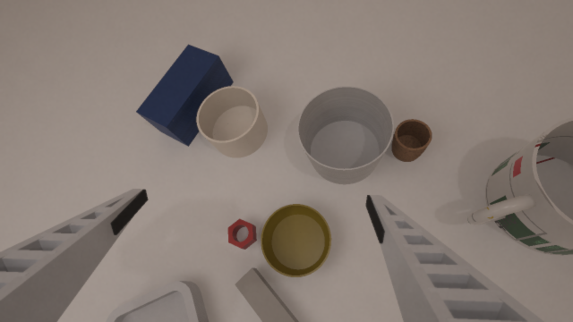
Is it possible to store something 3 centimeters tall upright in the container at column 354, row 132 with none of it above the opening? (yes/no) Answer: Yes.
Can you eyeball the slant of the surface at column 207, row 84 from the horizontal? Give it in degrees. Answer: 90
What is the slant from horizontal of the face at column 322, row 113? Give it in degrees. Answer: 85
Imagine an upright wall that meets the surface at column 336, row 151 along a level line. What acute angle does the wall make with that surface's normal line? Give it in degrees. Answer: 0
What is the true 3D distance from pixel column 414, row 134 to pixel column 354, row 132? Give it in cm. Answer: 6
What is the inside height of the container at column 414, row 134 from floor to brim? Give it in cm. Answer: 3
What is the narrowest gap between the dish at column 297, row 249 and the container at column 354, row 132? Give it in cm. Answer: 3
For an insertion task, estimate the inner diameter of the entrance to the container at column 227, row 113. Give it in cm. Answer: 7
